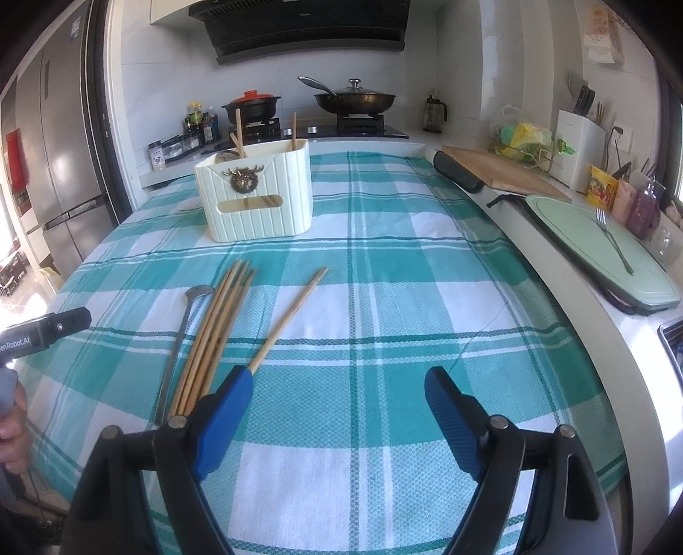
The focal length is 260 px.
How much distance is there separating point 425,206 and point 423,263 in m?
0.181

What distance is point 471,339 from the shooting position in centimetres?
22.4

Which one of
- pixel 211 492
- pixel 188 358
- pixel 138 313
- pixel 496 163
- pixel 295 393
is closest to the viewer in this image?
pixel 211 492

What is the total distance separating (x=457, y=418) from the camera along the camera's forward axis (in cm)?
7.5

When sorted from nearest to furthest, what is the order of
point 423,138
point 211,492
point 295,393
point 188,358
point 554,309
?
point 211,492 → point 295,393 → point 188,358 → point 554,309 → point 423,138

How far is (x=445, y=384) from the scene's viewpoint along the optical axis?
0.093 meters

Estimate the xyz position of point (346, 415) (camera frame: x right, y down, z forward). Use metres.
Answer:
(0.007, 0.088, 0.179)

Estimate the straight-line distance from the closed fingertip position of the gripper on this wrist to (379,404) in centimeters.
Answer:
7.8

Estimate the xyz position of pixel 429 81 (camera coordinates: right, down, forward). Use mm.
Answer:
(460, -1073, 929)

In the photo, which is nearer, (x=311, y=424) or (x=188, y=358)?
(x=311, y=424)

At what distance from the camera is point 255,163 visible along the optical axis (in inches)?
11.67

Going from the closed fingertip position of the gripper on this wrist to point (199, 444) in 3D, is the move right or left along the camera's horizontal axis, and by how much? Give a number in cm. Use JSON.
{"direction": "left", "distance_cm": 4.2}

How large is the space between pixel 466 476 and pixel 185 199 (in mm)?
745

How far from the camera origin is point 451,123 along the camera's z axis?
89.3 centimetres

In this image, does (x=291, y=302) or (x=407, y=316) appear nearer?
(x=407, y=316)

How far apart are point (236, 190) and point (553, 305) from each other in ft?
1.430

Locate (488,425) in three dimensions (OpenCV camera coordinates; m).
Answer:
(0.048, 0.042, 0.066)

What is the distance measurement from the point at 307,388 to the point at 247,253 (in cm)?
22.0

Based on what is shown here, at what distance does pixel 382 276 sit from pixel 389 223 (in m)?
0.133

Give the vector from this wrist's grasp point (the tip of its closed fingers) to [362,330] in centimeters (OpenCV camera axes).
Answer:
(2.2, -0.4, 11.1)

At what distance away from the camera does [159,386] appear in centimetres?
19.0

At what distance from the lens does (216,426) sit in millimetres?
73

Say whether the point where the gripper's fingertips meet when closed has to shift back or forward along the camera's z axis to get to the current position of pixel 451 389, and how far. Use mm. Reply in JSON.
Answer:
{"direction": "back", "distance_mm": 41}

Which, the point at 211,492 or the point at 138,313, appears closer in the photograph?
the point at 211,492

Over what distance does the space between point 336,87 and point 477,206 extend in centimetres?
104.4

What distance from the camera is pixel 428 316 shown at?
24.8 cm

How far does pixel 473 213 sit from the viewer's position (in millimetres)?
423
